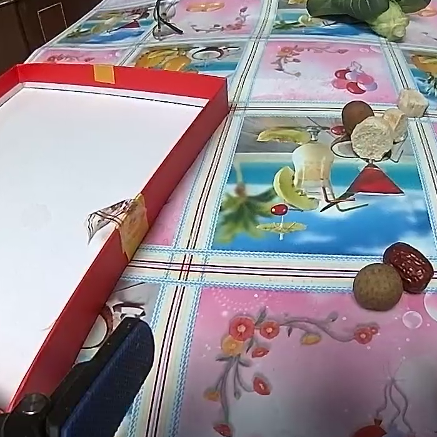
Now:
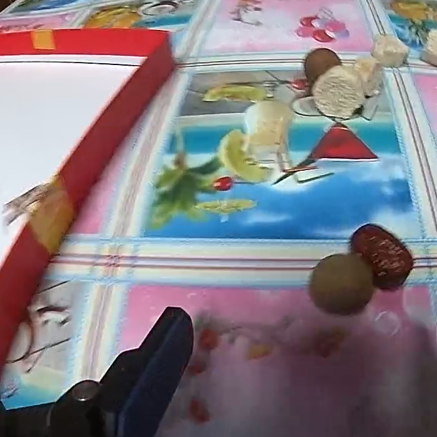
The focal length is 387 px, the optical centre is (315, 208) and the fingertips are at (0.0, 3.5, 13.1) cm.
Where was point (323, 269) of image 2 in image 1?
[362, 276]
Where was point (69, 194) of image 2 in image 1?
[148, 211]
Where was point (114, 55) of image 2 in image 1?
[174, 95]
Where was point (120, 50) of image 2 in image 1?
[181, 91]
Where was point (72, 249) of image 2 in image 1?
[147, 256]
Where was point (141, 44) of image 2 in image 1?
[201, 88]
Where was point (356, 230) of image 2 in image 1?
[388, 247]
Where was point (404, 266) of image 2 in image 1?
[426, 275]
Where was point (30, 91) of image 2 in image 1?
[93, 120]
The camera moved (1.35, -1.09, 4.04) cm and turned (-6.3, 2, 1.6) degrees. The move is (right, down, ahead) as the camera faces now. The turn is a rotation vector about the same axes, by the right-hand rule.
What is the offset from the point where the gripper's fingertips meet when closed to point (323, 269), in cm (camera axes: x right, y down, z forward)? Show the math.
Match in image 1: (362, 276)
Lens distortion: small
Corrected for the turn = (362, 276) rotated by (6.3, -2, -1.6) degrees = (349, 232)
Parallax in y = 232 − 269 = -37 px
Pixels from centre = 232 − 208 = 24 px
Depth = (focal length × move down − pixels from centre × move ahead) ÷ parallax = (387 × (-1.09) − 24 × 4.04) ÷ (-37) = (-421.83 − 96.96) ÷ (-37) = -518.79 ÷ (-37) = 14.0 cm
Right of the camera = (x − centre x) × depth ÷ focal length = (323 − 315) × 14.0 ÷ 387 = 0.3 cm
Down from the camera = (y − centre y) × depth ÷ focal length = (269 − 208) × 14.0 ÷ 387 = 2.2 cm
Offset = (right, down, depth) − fingertips = (0.3, 2.2, 14.0) − (0.0, 3.5, 13.1) = (0.3, -1.3, 0.9) cm
Between the fingers? maybe
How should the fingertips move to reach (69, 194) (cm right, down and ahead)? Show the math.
Match in image 1: (148, 211)
Lens distortion: too large to triangulate
Depth by eye ≈ 14.6 cm
Right of the camera ≈ -10.9 cm
Down from the camera ≈ -0.7 cm
Offset = (right, down, depth) − fingertips = (-10.9, -0.7, 14.6) − (0.0, 3.5, 13.1) = (-10.9, -4.2, 1.5) cm
Between the fingers? no
